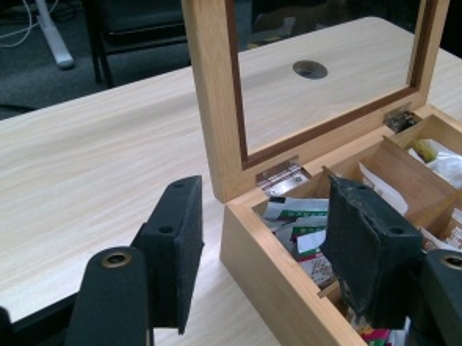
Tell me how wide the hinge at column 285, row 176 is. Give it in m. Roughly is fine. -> 0.02
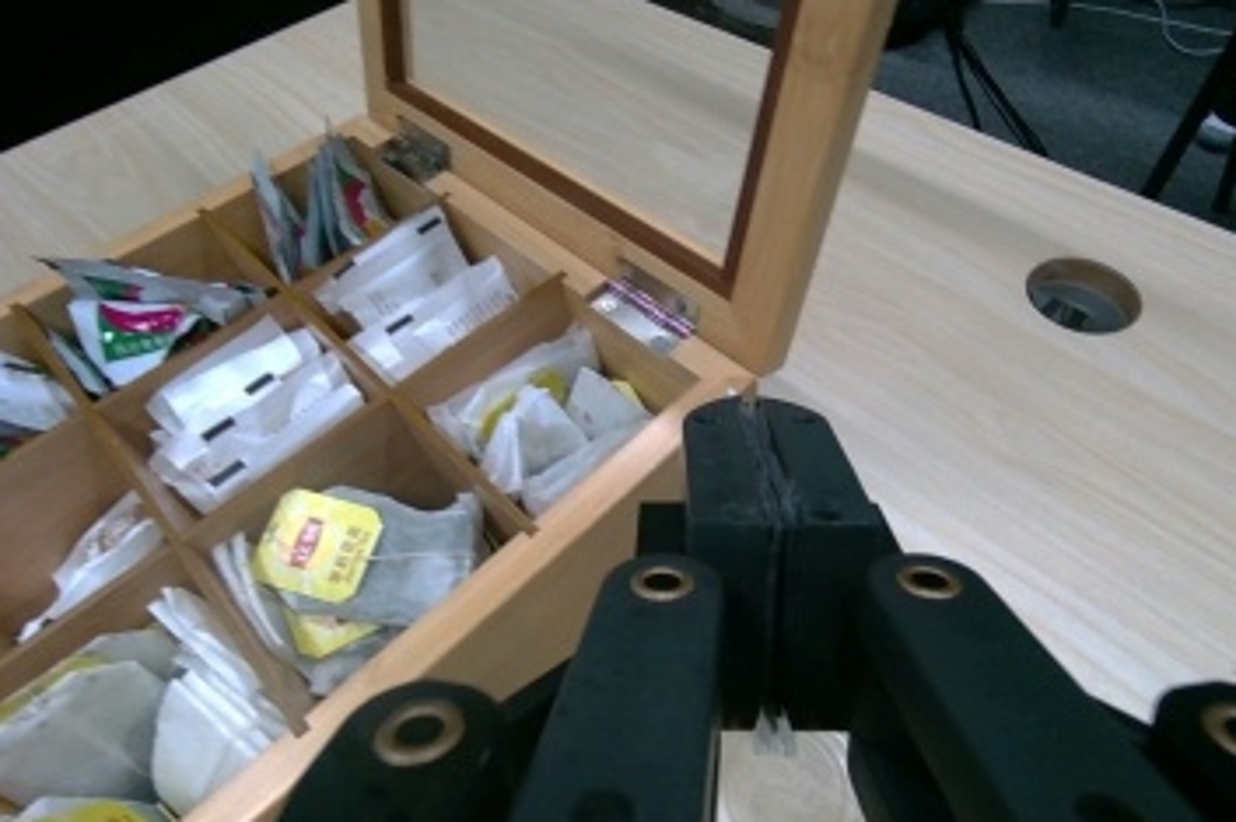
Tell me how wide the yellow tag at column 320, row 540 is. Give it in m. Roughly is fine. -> 0.03
